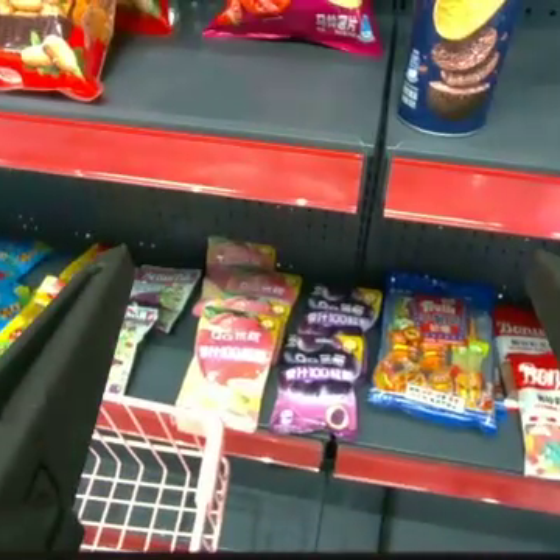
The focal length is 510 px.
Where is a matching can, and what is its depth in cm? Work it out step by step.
Location: (462, 28)
Endpoints: (409, 57), (499, 70)
Size in pixels = √((499 − 409)² + (70 − 57)²) = 91 px
Actual size ≈ 6.0 cm
Depth = focal length × actual size ÷ size in pixels = 510 × 6.0 ÷ 91 = 33.6 cm
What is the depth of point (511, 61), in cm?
44.3
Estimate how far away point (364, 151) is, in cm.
33.9
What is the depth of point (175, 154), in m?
0.36
